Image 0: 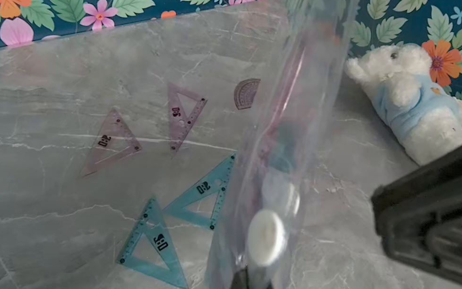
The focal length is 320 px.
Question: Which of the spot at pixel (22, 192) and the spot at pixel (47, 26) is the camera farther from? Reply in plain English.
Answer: For the spot at pixel (22, 192) versus the spot at pixel (47, 26), the deeper object is the spot at pixel (47, 26).

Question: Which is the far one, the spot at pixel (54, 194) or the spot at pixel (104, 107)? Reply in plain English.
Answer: Of the spot at pixel (54, 194) and the spot at pixel (104, 107), the more distant from the viewpoint is the spot at pixel (104, 107).

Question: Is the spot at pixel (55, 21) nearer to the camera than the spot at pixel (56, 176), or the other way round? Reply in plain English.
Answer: In the depth comparison of the spot at pixel (56, 176) and the spot at pixel (55, 21), the closer one is the spot at pixel (56, 176).

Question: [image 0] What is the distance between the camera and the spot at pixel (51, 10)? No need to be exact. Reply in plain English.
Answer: Along the camera's viewing axis, the spot at pixel (51, 10) is 0.50 m out.

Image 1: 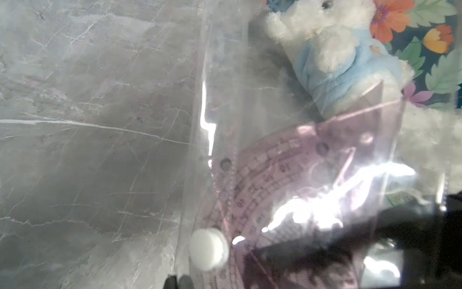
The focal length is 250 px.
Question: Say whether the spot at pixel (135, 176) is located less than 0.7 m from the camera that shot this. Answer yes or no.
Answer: Yes.

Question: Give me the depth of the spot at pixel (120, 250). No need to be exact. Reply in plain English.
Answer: The scene depth at the spot at pixel (120, 250) is 0.23 m.

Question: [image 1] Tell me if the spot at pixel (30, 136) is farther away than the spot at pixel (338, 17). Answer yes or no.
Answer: No.

